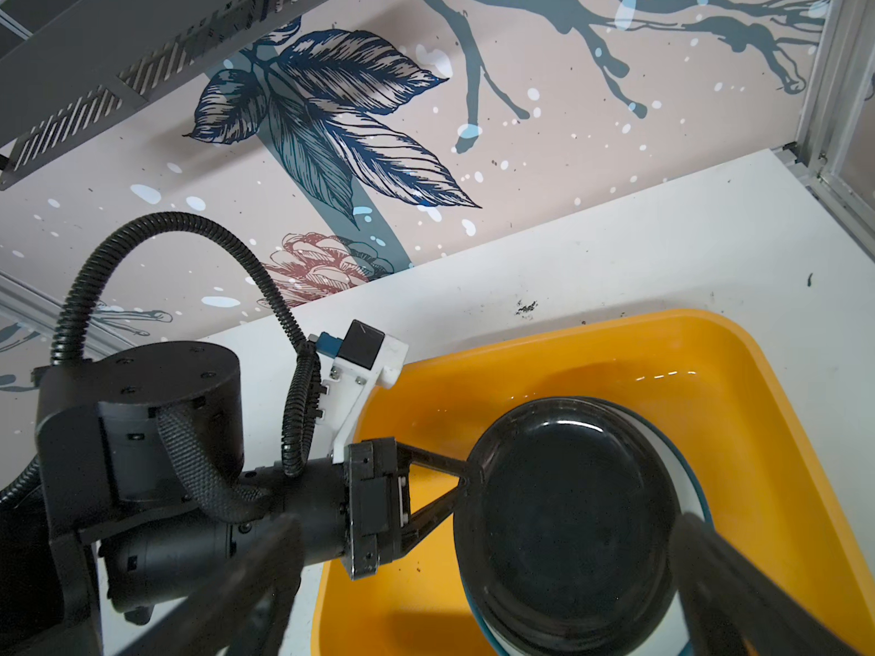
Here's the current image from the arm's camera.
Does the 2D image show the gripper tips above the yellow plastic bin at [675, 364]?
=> nope
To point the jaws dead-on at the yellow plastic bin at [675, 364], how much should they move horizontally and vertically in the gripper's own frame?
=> 17.0 centimetres to the right and 9.7 centimetres down
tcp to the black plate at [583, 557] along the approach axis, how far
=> 9.9 centimetres
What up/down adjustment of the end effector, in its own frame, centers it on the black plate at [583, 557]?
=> 16.2 centimetres down
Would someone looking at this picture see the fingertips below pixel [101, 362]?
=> yep
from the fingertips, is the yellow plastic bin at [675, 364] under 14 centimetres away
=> nope
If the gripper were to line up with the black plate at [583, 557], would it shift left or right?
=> right
